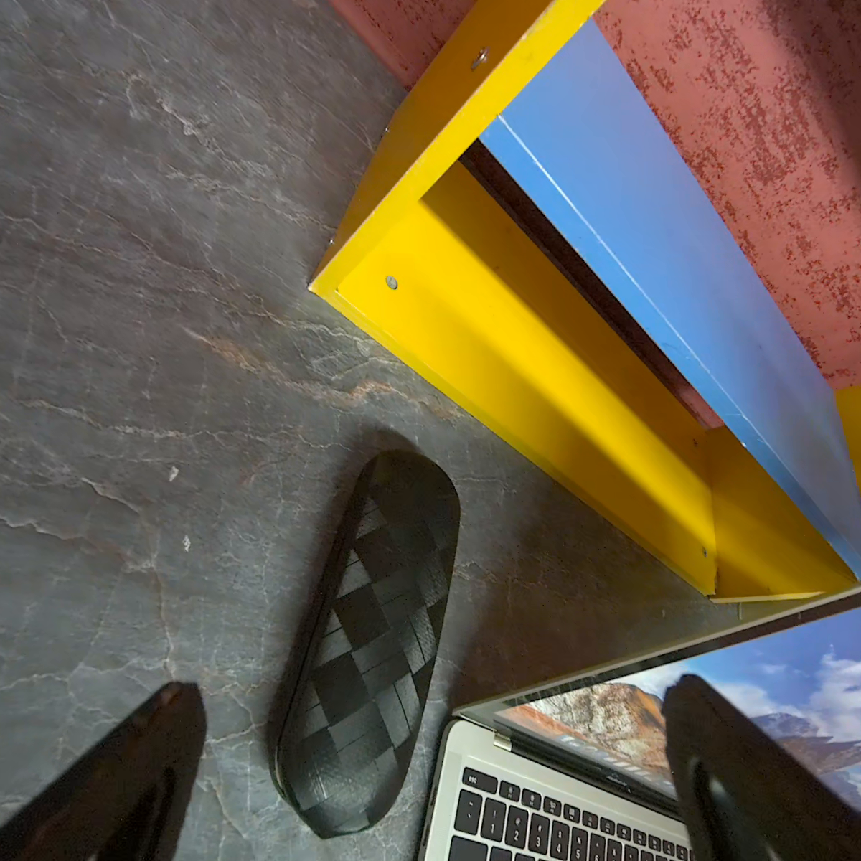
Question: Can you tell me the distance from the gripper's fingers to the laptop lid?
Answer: 0.20 m.

